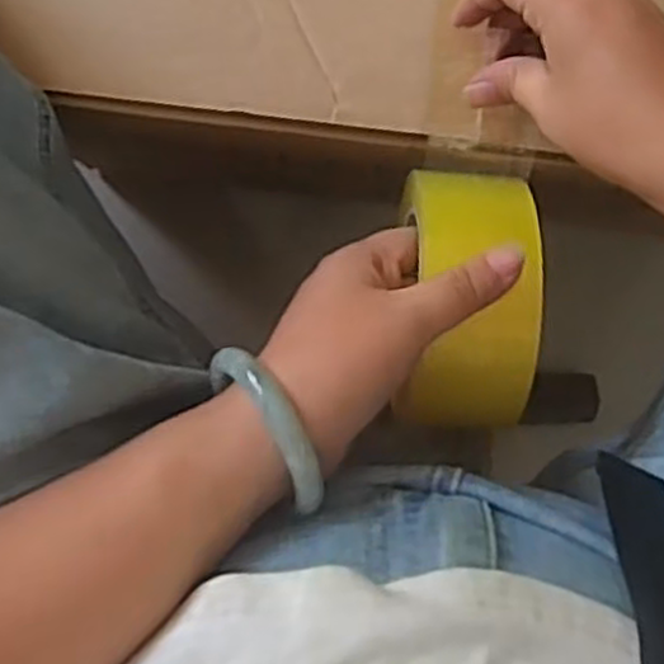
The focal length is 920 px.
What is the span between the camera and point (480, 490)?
1.199ft

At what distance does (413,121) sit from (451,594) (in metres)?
0.197

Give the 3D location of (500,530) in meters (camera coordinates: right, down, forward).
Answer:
(0.063, 0.070, 0.355)

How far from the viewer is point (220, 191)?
102.7 cm

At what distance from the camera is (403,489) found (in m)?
0.370

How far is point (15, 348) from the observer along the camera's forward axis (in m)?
0.335

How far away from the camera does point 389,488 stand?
370 millimetres

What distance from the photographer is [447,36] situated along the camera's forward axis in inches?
15.72

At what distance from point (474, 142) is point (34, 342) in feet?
0.651

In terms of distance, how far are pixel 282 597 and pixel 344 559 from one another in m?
0.026

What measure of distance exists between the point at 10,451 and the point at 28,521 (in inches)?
0.99

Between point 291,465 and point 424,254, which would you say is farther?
point 424,254

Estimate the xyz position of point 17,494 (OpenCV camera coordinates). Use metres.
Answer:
(-0.106, 0.052, 0.343)

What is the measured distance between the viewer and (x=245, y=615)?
0.325 meters

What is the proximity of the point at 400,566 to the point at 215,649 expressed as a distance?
6.4 cm

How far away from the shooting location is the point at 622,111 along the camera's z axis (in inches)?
12.37

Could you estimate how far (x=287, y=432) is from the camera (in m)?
0.340

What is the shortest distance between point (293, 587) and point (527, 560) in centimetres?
8.3

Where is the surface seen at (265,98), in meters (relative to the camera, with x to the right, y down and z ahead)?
(-0.030, -0.106, 0.410)
